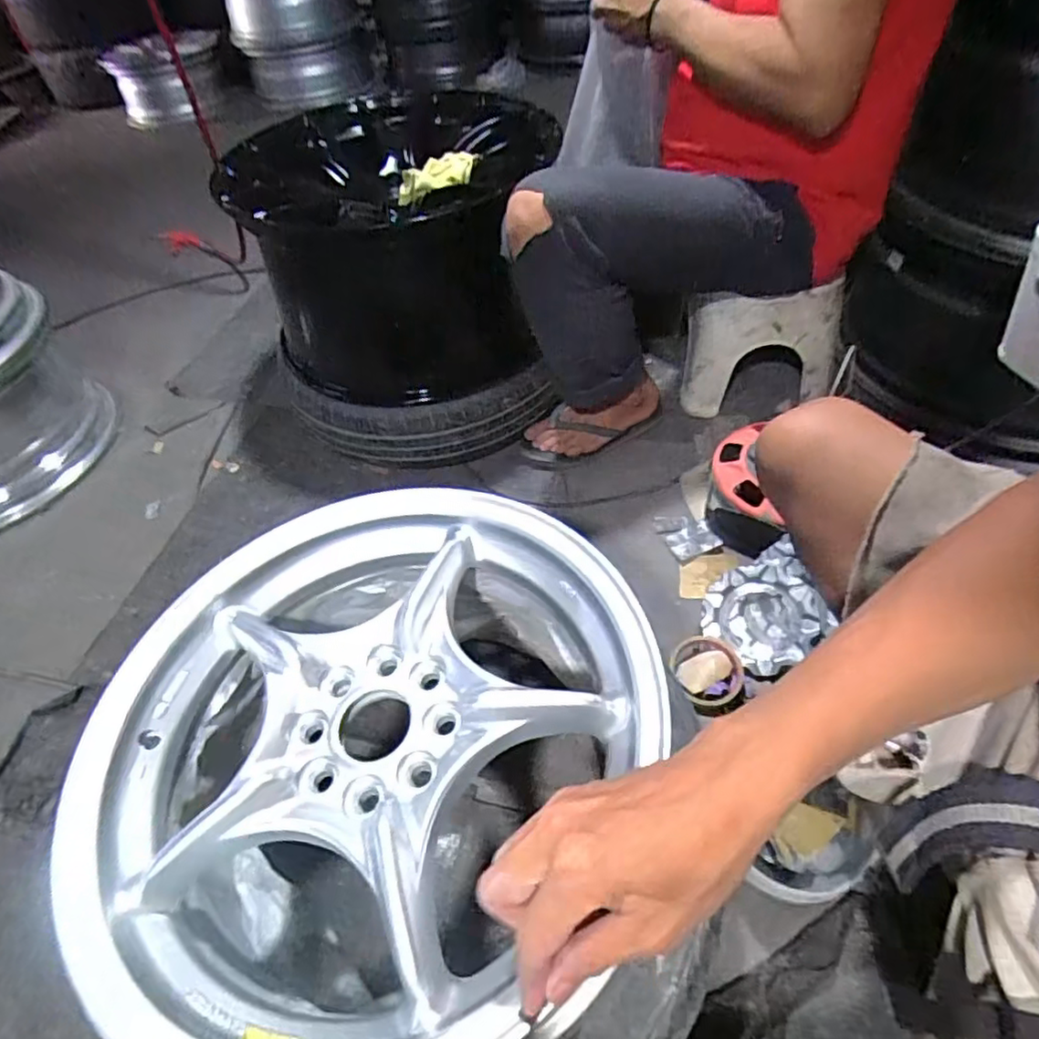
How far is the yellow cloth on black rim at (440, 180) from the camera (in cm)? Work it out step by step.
Endpoints: (398, 189), (476, 160)
True span ≈ 11.5 cm
Span in the image = √((476 − 398)² + (189 − 160)²) = 83 px
Focal length ≈ 630 px
Depth = focal length × true span / span in the image = 630 × 11.5 / 83 = 87.3 cm
